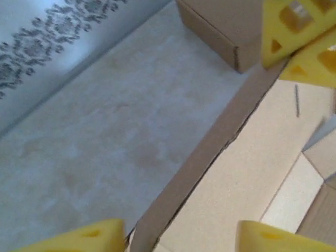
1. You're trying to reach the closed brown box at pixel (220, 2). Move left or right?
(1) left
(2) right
2
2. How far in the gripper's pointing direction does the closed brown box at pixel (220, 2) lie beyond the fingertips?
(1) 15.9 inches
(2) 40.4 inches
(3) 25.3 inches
1
